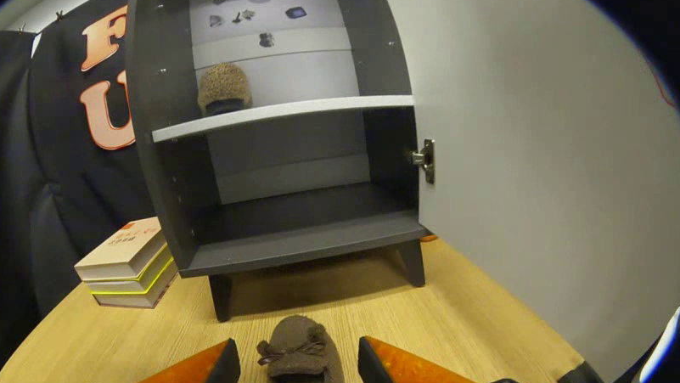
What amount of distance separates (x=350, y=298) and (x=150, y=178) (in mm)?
332

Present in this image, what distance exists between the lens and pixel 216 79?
0.981 feet

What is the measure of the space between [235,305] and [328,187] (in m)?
0.32

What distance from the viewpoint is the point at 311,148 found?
0.56 metres

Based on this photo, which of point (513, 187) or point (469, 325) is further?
point (469, 325)

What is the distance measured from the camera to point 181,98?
1.204 feet

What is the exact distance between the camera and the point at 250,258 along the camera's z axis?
311mm

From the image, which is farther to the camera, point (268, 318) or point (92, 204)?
point (92, 204)

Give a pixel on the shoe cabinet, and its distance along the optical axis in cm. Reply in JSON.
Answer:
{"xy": [270, 108], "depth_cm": 28.9}

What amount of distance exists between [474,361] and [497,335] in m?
0.05

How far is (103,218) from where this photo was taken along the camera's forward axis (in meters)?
0.59

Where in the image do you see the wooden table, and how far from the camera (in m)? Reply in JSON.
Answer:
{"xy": [100, 346], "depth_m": 0.249}

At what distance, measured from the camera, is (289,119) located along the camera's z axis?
53.2 centimetres

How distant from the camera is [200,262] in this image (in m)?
0.30

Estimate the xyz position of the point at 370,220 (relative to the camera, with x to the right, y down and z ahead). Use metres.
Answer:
(0.044, 0.046, 0.396)

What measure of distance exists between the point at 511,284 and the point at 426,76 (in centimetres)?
25.7

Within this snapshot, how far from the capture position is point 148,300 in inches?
14.18

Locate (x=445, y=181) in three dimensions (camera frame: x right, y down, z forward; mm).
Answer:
(118, -16, 297)

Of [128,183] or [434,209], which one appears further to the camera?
[128,183]
